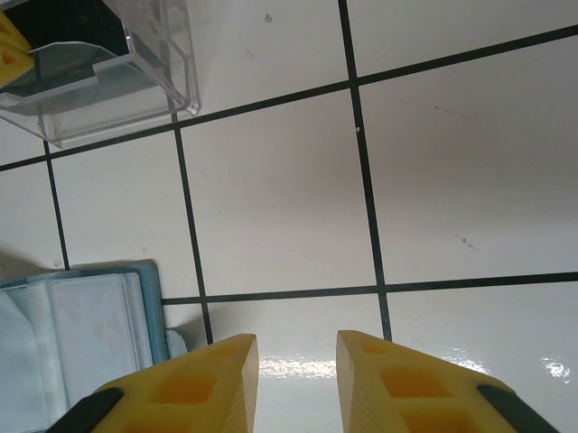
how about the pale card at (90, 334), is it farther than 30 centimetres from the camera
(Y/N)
N
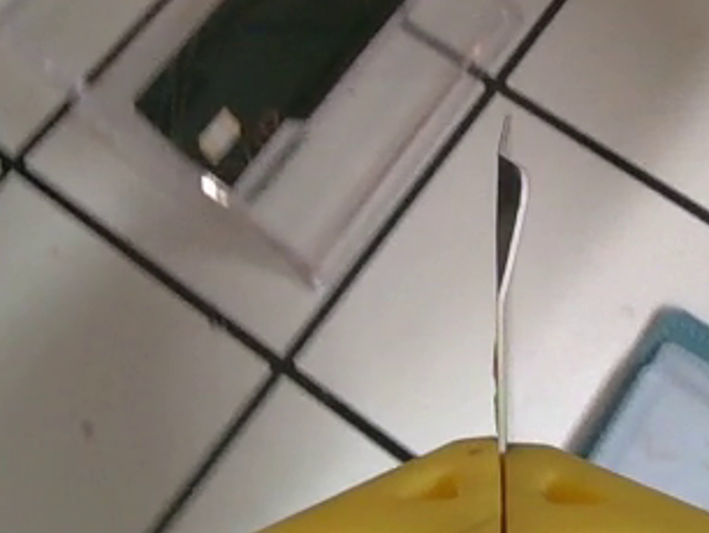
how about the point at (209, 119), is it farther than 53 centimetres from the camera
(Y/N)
N
